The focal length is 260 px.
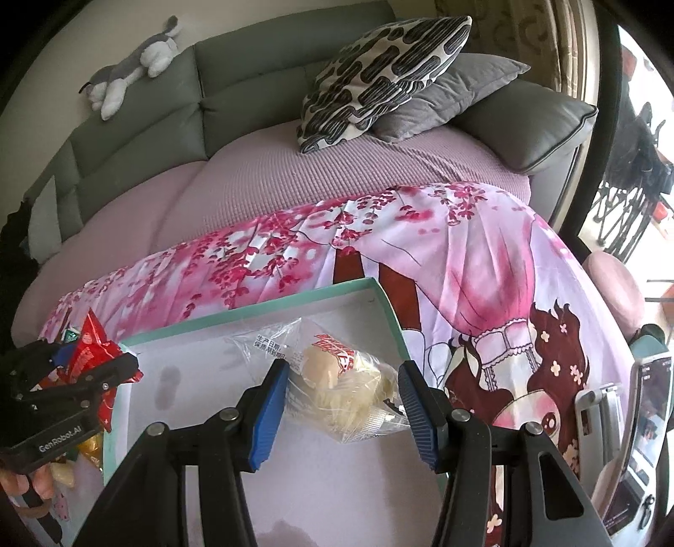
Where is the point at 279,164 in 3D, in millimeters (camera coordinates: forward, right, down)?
(428, -116, -247)

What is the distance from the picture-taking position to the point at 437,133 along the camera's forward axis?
427 millimetres

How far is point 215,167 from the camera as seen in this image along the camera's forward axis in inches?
20.91

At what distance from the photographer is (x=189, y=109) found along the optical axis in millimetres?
644

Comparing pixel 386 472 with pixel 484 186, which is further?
pixel 484 186

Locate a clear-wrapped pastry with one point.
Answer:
(333, 379)

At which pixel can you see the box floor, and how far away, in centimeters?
(202, 379), 20.6 centimeters

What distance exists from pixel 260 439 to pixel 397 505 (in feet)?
0.419

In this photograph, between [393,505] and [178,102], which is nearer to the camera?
[393,505]

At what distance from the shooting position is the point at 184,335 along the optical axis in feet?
0.733

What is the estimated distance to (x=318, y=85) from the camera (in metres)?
0.396

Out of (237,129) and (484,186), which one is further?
(237,129)

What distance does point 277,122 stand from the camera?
27.01 inches

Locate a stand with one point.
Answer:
(608,424)

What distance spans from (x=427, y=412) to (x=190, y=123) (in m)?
1.063

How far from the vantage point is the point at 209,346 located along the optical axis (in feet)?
0.740

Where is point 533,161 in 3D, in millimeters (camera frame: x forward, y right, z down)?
(342, 366, -259)

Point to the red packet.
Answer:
[91,341]

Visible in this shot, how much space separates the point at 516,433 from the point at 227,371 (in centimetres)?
21.7

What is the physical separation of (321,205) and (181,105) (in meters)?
0.876

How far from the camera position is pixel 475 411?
0.516 ft
